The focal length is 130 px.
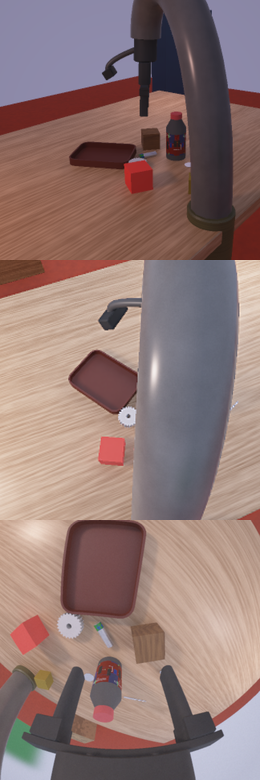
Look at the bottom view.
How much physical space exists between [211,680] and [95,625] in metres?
0.346

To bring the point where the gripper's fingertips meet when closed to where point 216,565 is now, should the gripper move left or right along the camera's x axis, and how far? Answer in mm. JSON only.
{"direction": "right", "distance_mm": 181}

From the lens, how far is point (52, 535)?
4.95 inches

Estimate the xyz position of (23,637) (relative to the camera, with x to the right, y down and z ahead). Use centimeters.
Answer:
(-19.2, -2.2, 16.8)

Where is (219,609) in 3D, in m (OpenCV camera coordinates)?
(0.192, -0.086, 0.212)

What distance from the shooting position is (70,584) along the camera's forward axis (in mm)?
177

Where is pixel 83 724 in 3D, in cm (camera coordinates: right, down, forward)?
(-81.6, 136.1, 190.6)

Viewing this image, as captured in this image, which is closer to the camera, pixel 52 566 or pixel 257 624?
pixel 52 566

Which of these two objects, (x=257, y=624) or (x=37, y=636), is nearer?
(x=37, y=636)

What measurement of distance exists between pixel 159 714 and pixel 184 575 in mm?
396

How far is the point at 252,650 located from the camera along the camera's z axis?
273 mm

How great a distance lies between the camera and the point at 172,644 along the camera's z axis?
0.249 meters

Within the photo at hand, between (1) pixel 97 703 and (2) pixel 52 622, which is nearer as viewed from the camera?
(1) pixel 97 703

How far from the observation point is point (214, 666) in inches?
11.36

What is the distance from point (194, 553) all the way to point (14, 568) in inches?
13.90

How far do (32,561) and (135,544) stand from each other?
19.2cm

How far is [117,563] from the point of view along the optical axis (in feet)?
0.549

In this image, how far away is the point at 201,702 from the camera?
36.9 centimetres

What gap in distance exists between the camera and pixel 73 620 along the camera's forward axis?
19.6 cm

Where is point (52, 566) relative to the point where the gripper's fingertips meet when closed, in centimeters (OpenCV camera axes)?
(-12.6, -17.3, 3.5)

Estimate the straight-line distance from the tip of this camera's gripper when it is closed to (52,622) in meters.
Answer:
0.187

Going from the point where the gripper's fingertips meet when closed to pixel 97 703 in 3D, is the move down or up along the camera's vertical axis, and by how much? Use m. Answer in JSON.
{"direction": "down", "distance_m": 0.055}

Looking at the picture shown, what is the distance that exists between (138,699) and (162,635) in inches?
8.41

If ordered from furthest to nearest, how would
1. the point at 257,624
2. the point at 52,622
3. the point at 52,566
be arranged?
the point at 257,624, the point at 52,622, the point at 52,566

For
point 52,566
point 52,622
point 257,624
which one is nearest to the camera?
point 52,566

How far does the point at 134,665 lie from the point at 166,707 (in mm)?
204

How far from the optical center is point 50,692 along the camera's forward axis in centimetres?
31.2
